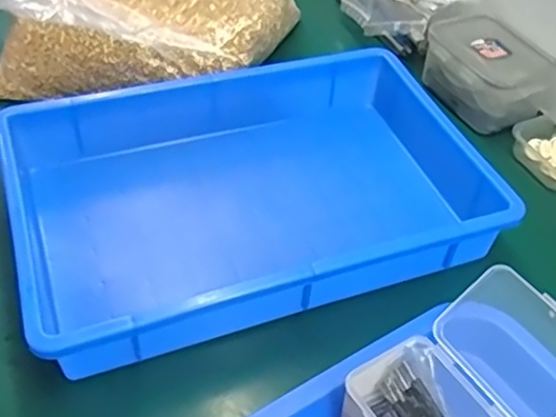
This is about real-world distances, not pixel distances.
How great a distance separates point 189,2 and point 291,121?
0.607 feet

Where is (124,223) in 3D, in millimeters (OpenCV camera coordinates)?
(-129, 13, 552)

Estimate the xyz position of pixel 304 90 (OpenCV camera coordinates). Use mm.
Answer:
(27, -116, 633)

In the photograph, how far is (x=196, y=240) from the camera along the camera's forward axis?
550 millimetres

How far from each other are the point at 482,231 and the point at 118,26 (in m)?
0.357

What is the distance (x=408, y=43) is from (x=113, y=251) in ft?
1.336

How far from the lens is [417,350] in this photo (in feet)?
1.338

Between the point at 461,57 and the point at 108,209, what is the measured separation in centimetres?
36.3

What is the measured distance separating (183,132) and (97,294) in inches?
7.28

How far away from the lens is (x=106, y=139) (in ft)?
1.906

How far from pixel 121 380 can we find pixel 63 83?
30.5cm

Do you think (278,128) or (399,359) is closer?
(399,359)

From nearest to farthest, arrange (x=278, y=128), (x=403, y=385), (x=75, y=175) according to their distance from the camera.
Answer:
1. (x=403, y=385)
2. (x=75, y=175)
3. (x=278, y=128)

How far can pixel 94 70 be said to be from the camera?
0.614 metres

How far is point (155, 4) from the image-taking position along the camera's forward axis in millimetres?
717

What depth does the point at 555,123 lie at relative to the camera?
0.643 m

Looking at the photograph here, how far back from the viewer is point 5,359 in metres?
0.448

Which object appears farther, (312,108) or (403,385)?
(312,108)

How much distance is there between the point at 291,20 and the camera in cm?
72.7

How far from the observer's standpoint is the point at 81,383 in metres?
0.451

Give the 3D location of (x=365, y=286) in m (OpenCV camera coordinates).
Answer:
(0.068, 0.061, 0.497)

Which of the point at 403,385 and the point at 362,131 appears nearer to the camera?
the point at 403,385

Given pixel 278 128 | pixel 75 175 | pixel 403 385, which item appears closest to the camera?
pixel 403 385
